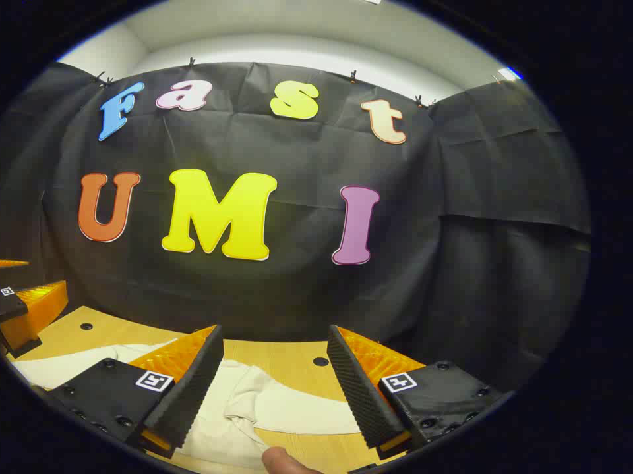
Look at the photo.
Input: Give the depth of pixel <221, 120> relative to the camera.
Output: 665 mm
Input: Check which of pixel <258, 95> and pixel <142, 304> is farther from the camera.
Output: Pixel <258, 95>
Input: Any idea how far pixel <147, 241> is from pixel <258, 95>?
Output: 848 mm
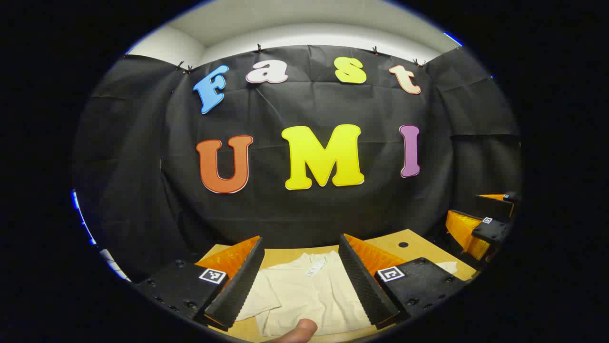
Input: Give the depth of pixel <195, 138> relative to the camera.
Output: 622 mm
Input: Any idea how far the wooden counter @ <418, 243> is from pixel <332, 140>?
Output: 691 mm
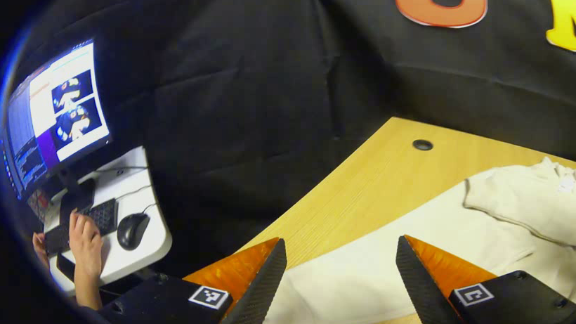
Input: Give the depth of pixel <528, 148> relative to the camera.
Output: 341 mm
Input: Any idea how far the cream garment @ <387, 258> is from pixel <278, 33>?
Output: 725 mm
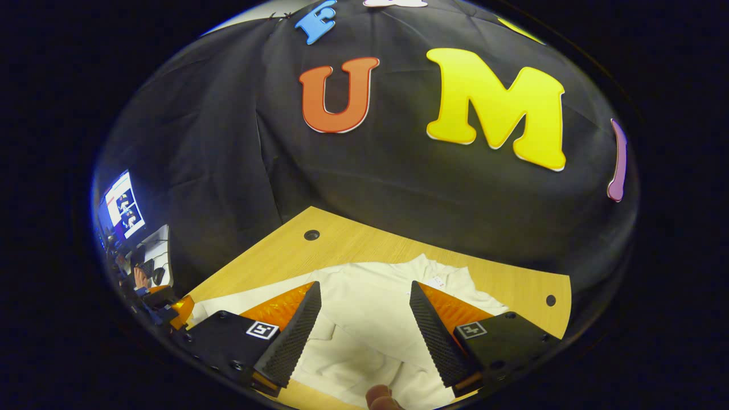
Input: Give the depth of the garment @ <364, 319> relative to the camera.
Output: 345 mm
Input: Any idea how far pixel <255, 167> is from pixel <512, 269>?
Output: 1137 mm
